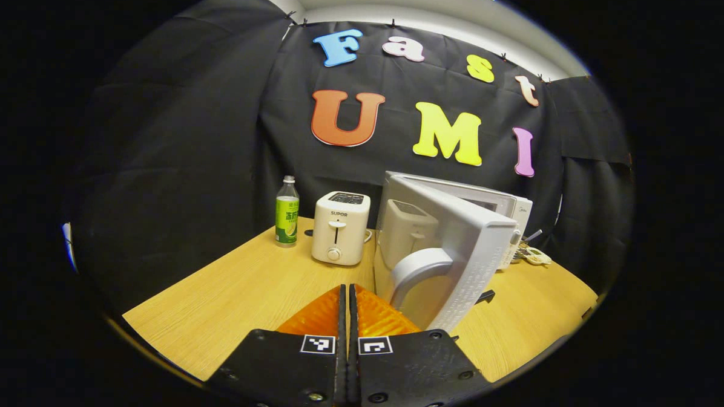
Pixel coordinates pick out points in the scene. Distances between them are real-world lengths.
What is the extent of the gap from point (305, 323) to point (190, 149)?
0.66 meters

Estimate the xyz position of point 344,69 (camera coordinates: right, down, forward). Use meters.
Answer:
(-0.068, -0.680, 0.670)

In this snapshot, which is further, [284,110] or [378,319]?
[284,110]

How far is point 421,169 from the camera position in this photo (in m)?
0.74

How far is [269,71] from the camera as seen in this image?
57.4cm

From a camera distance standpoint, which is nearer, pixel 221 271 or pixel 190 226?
pixel 221 271

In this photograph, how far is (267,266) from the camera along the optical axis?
0.34m

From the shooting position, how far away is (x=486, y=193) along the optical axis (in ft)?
1.23

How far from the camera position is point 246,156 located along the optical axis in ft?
2.03

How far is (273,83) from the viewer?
60.1cm

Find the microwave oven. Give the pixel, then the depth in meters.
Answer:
(504,209), 0.378 meters

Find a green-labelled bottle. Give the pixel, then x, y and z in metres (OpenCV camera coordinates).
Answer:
(286, 213), at (-0.171, 0.025, 0.416)

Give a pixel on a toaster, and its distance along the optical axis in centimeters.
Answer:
(339, 234), 38.6 centimeters

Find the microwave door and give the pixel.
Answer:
(447,253)

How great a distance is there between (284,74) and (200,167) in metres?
0.56

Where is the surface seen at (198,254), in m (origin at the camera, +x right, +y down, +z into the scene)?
(-0.580, 0.211, 0.486)

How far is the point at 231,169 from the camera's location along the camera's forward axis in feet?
1.89

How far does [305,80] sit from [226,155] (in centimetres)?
49.2

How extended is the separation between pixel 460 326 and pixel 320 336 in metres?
0.29

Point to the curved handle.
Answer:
(417, 271)

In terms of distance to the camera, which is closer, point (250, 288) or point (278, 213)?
point (250, 288)

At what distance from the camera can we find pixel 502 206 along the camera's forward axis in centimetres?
37.8
